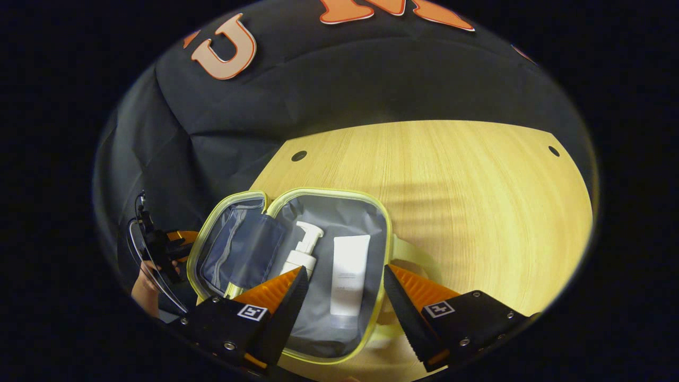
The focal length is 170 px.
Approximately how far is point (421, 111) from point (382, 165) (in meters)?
0.24

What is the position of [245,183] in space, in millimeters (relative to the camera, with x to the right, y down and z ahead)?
(-441, -61, 700)

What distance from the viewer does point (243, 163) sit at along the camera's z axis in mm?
658

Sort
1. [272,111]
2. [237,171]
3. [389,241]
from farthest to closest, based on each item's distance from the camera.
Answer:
[237,171] > [272,111] > [389,241]

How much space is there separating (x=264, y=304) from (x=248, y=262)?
17.3cm

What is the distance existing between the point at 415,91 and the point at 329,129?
0.31 meters

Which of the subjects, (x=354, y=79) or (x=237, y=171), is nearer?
(x=354, y=79)

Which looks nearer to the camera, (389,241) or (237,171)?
(389,241)

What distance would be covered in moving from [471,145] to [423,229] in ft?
0.96

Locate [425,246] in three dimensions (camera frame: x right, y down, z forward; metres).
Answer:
(0.128, 0.088, 0.229)

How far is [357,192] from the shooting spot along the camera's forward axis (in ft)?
0.81

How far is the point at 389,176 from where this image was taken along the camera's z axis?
34.7 cm

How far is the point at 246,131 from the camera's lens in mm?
556

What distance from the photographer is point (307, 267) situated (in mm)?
226

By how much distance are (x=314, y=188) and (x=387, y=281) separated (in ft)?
0.67

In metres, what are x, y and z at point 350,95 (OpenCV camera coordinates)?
(0.025, -0.310, 0.395)

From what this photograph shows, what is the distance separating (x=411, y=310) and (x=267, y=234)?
0.24m

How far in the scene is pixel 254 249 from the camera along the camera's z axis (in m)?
0.23

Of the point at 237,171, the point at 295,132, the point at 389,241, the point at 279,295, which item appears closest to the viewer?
the point at 279,295

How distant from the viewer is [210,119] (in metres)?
0.47

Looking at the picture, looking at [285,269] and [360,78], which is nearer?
[285,269]

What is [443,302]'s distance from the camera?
0.06 metres

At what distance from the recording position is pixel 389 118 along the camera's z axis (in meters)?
0.45
